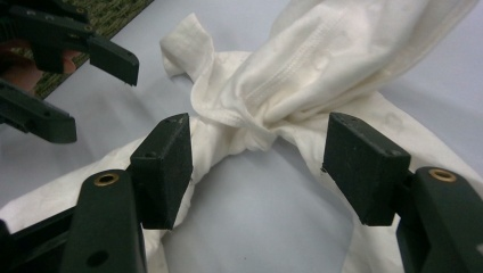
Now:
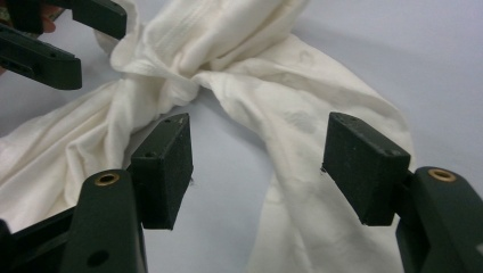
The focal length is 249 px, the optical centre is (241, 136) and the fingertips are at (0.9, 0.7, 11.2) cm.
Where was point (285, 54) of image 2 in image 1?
[369, 112]
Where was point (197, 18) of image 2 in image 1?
[290, 74]
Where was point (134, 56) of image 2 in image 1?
[223, 106]
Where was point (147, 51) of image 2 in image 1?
[239, 104]
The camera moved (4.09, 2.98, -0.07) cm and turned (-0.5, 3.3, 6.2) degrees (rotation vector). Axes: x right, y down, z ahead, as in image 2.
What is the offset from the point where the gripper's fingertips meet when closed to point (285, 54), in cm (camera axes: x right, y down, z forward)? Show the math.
In image 1: (369, 112)
Lens distortion: small
Corrected for the turn = (369, 112) rotated by (0.5, -3.3, -6.2) degrees = (348, 98)
Parallax in x = 348 - 285 = 63 px
Pixels from centre = 348 - 241 = 107 px
Depth = (focal length * move right - pixels from centre * move ahead) / parallax = (249 * 4.09 - 107 * (-0.07)) / 63 = (1018.41 - (-7.49)) / 63 = 1025.9 / 63 = 16.3 cm
Right of the camera = (x - centre x) * depth / focal length = (285 - 241) * 16.3 / 249 = 2.9 cm
Down from the camera = (y - centre y) * depth / focal length = (54 - 136) * 16.3 / 249 = -5.4 cm
Offset = (right, down, depth) - fingertips = (2.9, -5.4, 16.3) - (0.9, 0.7, 11.2) = (2.0, -6.1, 5.1) cm
If I closed now, would that point be between the fingertips? no
